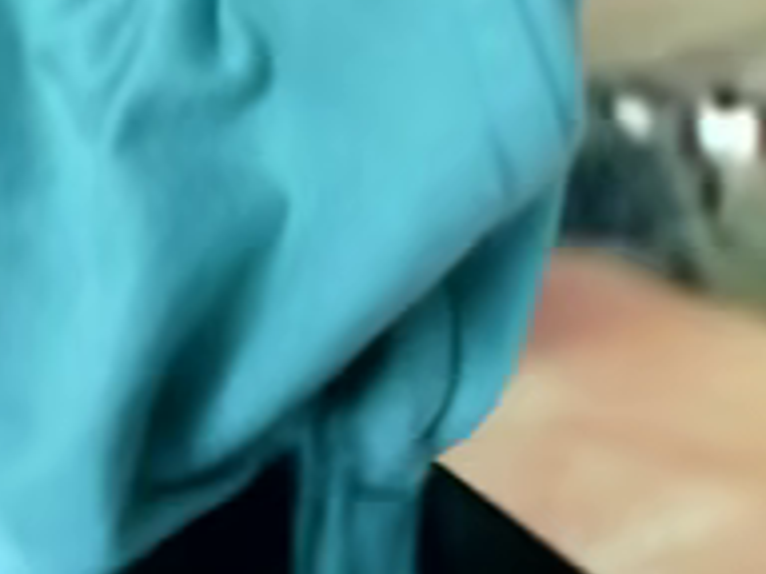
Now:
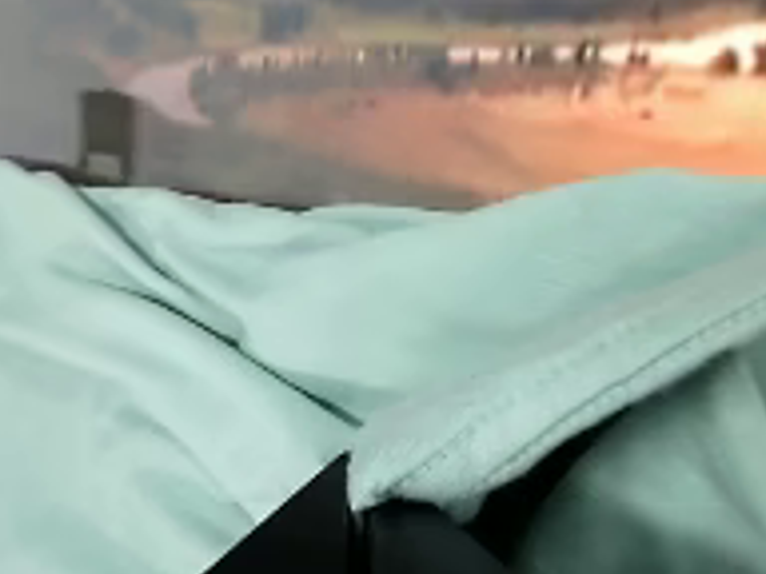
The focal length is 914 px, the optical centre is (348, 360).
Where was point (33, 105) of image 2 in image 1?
out of view
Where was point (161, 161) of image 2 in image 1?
out of view
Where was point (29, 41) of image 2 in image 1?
out of view
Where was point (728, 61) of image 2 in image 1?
out of view
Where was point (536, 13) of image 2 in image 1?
out of view
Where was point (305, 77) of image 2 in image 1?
out of view
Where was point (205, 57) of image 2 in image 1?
out of view
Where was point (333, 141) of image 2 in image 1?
out of view
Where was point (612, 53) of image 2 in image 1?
out of view
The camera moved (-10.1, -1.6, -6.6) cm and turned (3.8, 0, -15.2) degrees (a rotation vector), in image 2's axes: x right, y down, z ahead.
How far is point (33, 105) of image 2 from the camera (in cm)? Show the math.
In image 1: out of view, so can't triangulate
Depth by eye: about 53.4 cm
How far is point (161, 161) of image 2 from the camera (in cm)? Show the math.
In image 1: out of view, so can't triangulate
Depth by eye: about 44.8 cm
